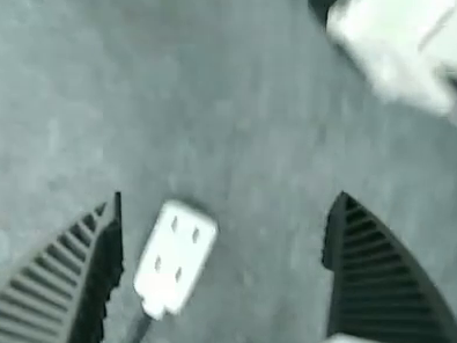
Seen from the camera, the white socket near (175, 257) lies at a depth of 29 centimeters.
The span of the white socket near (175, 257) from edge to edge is 3 centimeters.
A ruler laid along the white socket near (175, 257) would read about 7 centimeters.
